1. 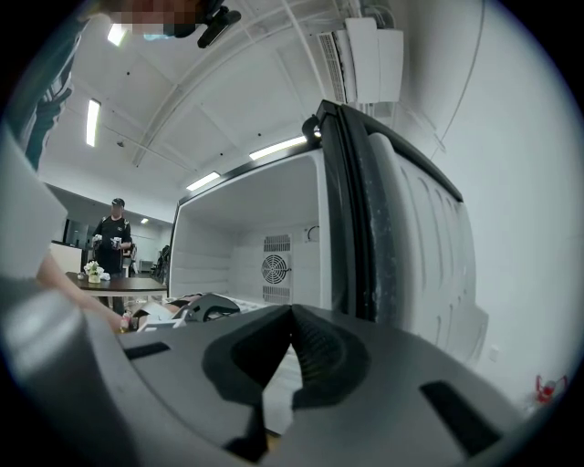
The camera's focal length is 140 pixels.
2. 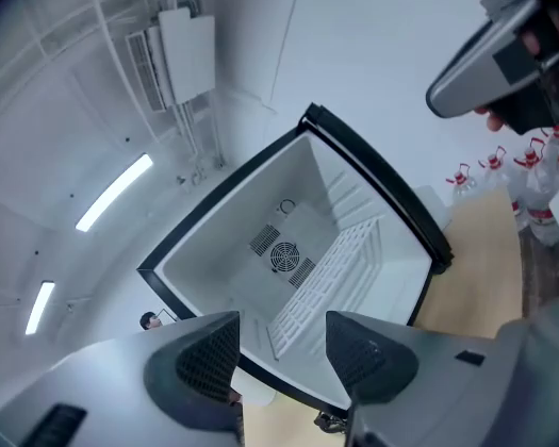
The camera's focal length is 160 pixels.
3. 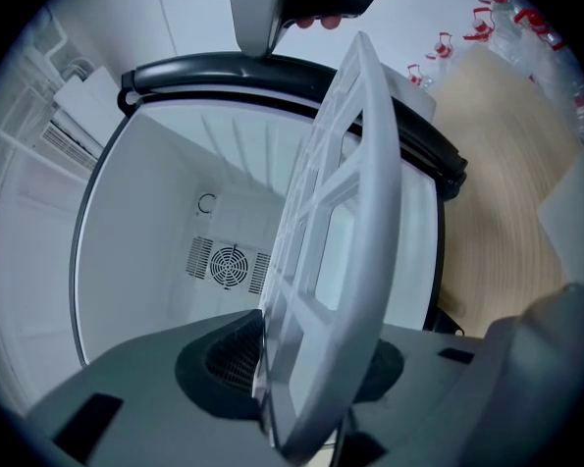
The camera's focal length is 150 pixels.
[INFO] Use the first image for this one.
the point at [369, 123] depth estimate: 106mm
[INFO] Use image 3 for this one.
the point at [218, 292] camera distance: 282mm
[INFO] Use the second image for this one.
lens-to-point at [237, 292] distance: 392mm
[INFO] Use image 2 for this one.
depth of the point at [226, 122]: 2333mm
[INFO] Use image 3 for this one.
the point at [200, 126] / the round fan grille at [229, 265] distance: 248mm
